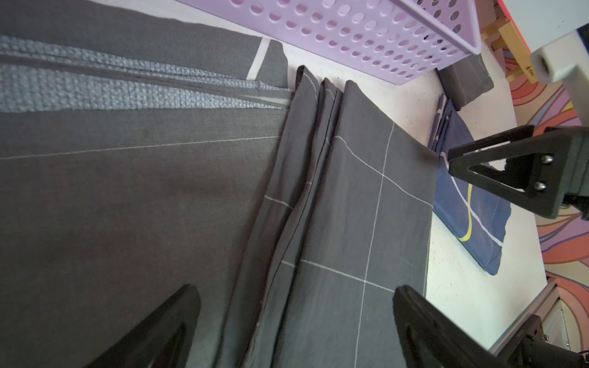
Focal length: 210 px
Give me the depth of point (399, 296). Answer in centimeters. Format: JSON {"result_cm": 9.1}
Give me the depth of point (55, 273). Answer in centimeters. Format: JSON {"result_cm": 10.1}
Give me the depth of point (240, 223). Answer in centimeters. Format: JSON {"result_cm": 14.6}
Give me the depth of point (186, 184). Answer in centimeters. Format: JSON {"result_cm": 13.1}
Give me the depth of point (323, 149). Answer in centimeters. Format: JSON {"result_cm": 17.9}
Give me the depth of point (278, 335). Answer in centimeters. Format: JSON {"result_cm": 14.4}
